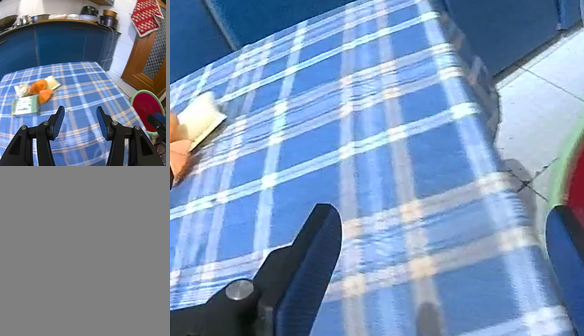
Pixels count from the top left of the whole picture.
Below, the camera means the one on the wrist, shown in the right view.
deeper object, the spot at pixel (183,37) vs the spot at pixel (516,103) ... The spot at pixel (516,103).
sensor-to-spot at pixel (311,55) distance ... 40 centimetres.
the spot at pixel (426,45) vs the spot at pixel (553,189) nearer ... The spot at pixel (553,189).
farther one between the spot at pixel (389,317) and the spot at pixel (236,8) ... The spot at pixel (236,8).
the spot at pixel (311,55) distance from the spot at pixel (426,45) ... 14 centimetres.
